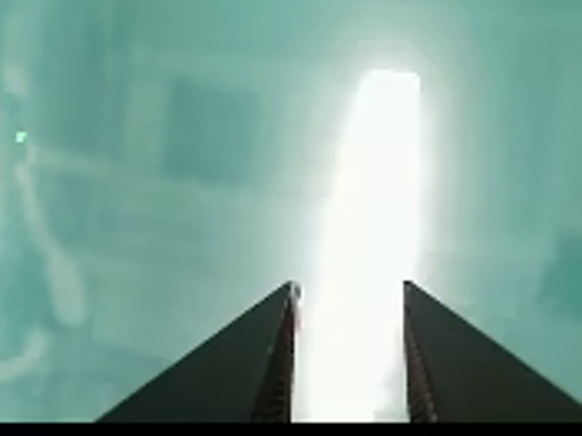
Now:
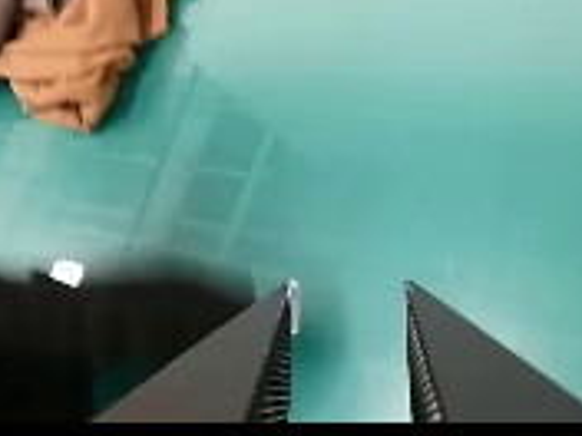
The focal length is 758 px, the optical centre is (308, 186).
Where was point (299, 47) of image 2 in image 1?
out of view
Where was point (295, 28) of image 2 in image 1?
out of view
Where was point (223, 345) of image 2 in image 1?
on the gripper
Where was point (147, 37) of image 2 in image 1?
out of view
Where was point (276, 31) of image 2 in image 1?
out of view
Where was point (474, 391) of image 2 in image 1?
on the gripper
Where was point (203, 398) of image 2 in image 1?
on the gripper
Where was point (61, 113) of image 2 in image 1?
out of view
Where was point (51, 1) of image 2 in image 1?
out of view
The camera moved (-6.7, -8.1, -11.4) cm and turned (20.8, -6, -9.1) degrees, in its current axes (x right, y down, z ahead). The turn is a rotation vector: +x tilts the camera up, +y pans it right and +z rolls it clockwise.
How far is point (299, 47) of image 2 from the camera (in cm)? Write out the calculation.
Same point in image 1: out of view, so can't triangulate
Depth ≈ 69.1 cm
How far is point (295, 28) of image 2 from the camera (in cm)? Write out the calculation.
Same point in image 1: out of view, so can't triangulate
Depth ≈ 70.3 cm
